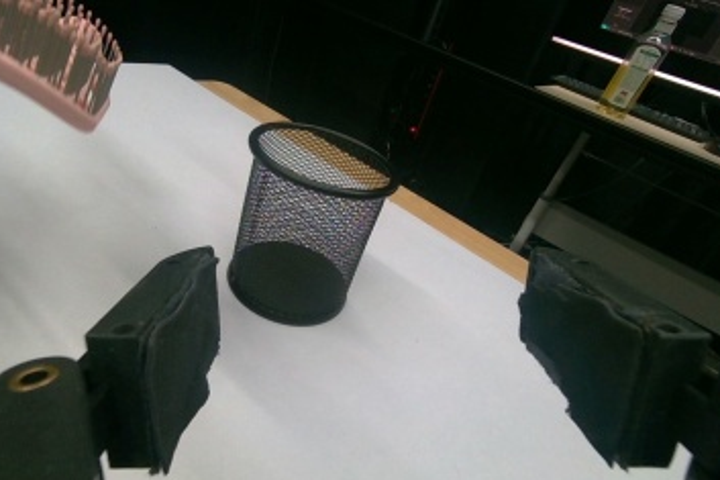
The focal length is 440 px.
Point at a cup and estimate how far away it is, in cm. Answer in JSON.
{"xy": [317, 217], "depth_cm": 23.8}
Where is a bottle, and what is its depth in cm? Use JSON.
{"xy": [639, 54], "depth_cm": 102.1}
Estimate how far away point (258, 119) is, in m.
0.596
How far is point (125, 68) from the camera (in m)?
0.575
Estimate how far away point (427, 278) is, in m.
0.371
